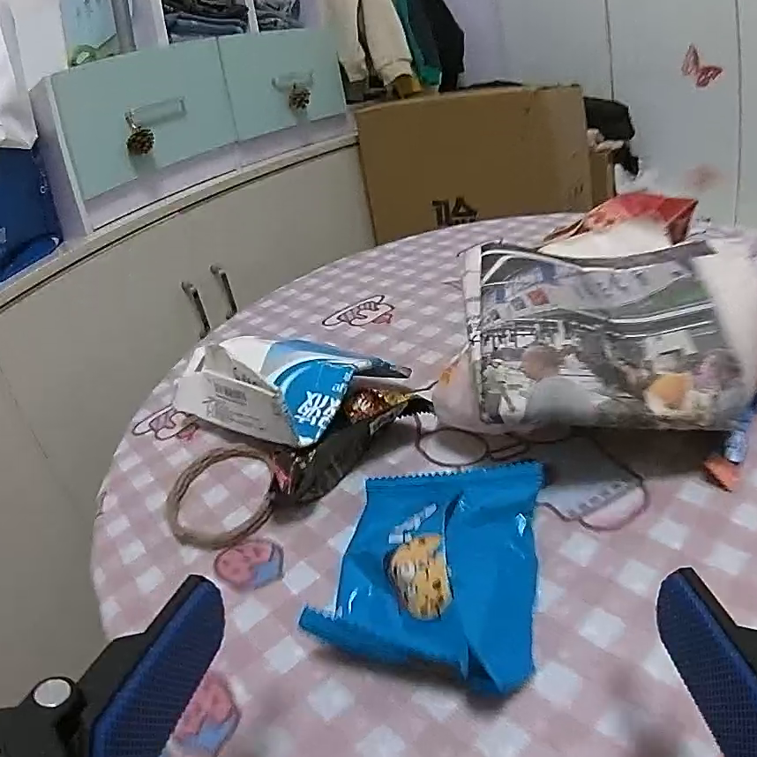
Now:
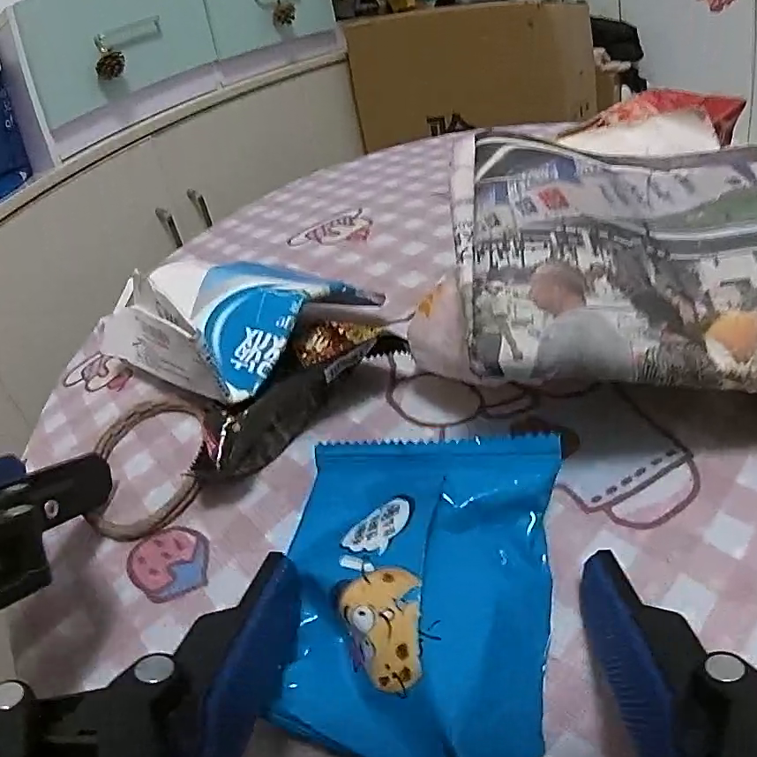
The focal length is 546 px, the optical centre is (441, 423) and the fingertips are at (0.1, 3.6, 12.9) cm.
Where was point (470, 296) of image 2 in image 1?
[479, 369]
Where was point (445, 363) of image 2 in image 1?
[460, 418]
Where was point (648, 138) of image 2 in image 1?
[613, 242]
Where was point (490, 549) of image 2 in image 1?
[496, 537]
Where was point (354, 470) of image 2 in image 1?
[394, 497]
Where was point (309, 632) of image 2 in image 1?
[364, 596]
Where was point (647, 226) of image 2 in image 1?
[607, 314]
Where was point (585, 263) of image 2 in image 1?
[559, 344]
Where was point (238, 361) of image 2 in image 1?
[301, 416]
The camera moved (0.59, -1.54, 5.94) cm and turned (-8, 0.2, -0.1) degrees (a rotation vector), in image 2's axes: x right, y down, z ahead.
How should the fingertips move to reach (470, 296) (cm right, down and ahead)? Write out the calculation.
Match in image 1: (479, 369)
Lens distortion: small
Without the rotation = (479, 369) rotated by (8, -0.2, 0.1) degrees = (478, 291)
Disparity in x = 478 − 470 = 8 px, too small to triangulate
Depth ≈ 13.8 cm
Right of the camera = (x − centre x) × depth ÷ focal length = (470 − 441) × 13.8 ÷ 546 = 0.7 cm
Down from the camera = (y − centre y) × depth ÷ focal length = (296 − 423) × 13.8 ÷ 546 = -3.2 cm
Offset = (right, down, depth) − fingertips = (0.7, -3.2, 13.8) − (0.1, 3.6, 12.9) = (0.6, -6.8, 0.9) cm
Between the fingers? no
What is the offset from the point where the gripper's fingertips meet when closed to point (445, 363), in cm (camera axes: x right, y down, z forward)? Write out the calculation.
Match in image 1: (460, 418)
Lens distortion: small
Without the rotation = (460, 418) rotated by (8, -0.2, 0.1) degrees = (458, 341)
Disparity in y = 341 − 363 = -22 px
Pixels from centre = 341 − 423 = -82 px
Depth = (focal length × move down − pixels from centre × move ahead) ÷ disparity = (546 × (-1.54) − (-82) × 5.94) ÷ (-22) = (-840.84 − (-487.08)) ÷ (-22) = -353.76 ÷ (-22) = 16.1 cm
Right of the camera = (x − centre x) × depth ÷ focal length = (445 − 441) × 16.1 ÷ 546 = 0.1 cm
Down from the camera = (y − centre y) × depth ÷ focal length = (363 − 423) × 16.1 ÷ 546 = -1.8 cm
Offset = (right, down, depth) − fingertips = (0.1, -1.8, 16.1) − (0.1, 3.6, 12.9) = (0.0, -5.4, 3.2) cm
Between the fingers? no
